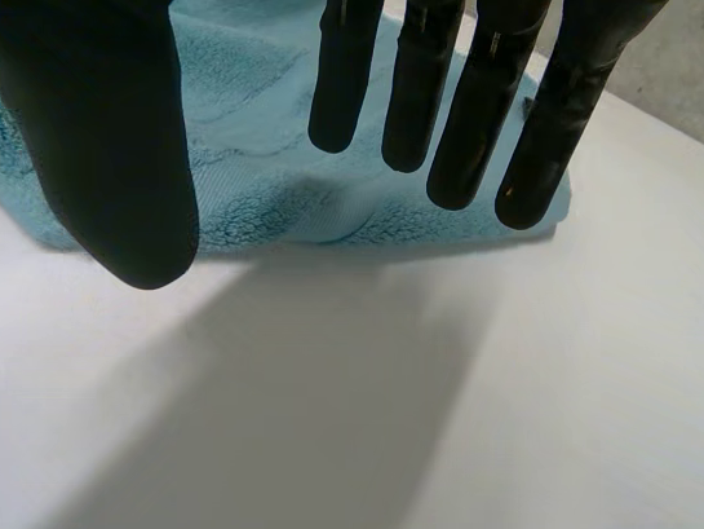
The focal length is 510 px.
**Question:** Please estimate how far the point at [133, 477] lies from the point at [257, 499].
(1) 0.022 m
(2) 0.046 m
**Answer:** 2

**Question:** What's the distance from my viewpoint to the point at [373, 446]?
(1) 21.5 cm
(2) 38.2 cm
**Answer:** 1

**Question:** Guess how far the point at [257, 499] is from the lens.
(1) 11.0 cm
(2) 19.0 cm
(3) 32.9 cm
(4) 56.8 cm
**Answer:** 2

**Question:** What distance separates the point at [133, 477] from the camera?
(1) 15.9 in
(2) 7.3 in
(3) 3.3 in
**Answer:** 2

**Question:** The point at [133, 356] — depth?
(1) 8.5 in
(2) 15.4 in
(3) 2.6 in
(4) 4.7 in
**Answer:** 1

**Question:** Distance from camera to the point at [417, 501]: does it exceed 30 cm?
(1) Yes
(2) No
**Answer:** 2

